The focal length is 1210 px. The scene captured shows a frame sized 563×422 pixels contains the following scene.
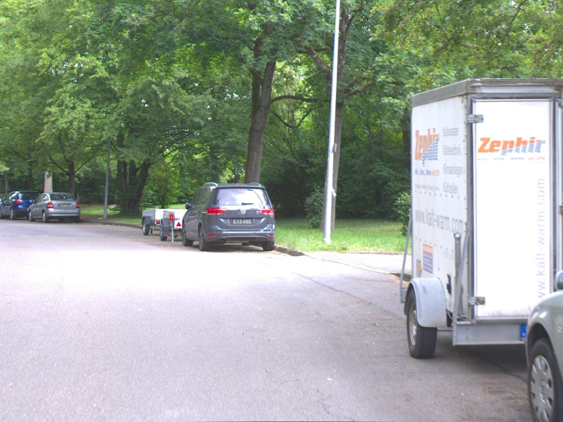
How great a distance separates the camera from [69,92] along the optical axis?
53262 mm

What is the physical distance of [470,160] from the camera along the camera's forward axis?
977 centimetres

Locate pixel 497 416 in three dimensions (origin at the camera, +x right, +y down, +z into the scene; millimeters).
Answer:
(1462, 1384, 8152)

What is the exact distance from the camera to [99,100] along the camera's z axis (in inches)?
2064

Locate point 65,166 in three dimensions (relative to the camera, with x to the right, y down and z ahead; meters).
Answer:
(-13.63, -2.78, 76.13)

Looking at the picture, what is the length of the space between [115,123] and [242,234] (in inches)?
1048

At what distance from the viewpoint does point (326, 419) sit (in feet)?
26.1

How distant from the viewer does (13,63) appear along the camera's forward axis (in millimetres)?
56575

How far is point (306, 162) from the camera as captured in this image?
5981cm

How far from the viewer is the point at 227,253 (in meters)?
25.8

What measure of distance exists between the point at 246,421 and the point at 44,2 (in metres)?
50.3

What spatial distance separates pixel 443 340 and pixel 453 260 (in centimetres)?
74

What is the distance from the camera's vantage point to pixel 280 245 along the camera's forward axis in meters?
28.7

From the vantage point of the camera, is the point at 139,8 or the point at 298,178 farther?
the point at 298,178

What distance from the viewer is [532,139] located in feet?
31.1

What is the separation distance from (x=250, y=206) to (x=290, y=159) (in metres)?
31.7

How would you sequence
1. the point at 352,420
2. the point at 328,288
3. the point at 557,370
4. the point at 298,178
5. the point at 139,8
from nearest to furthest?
1. the point at 557,370
2. the point at 352,420
3. the point at 328,288
4. the point at 139,8
5. the point at 298,178

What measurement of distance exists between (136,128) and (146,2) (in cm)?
1642

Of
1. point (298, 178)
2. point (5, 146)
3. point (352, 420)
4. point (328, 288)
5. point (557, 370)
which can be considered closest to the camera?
point (557, 370)

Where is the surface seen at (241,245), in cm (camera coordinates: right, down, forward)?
(-94, 81, 2869)

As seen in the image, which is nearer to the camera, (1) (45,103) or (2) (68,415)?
(2) (68,415)

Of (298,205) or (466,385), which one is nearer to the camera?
(466,385)

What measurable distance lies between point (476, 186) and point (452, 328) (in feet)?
4.72
